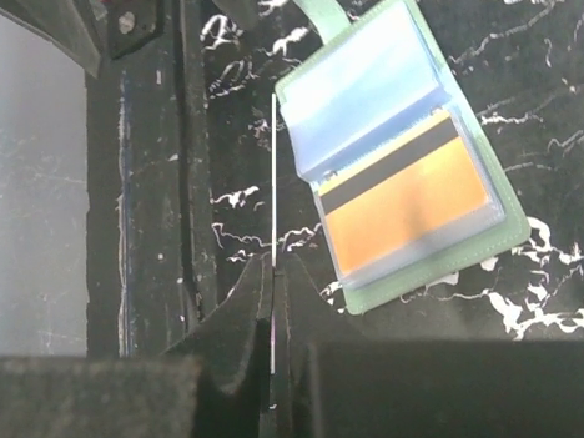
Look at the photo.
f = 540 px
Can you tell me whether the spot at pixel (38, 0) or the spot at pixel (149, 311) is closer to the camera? spot at pixel (38, 0)
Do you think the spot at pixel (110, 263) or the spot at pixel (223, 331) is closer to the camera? spot at pixel (223, 331)
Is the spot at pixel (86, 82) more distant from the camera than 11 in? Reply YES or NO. YES
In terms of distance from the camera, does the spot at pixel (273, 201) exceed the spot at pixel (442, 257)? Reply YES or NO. YES
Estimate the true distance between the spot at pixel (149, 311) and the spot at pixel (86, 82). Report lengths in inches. 9.3
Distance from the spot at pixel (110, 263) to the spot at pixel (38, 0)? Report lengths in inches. 10.4
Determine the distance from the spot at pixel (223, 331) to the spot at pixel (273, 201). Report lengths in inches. 10.3
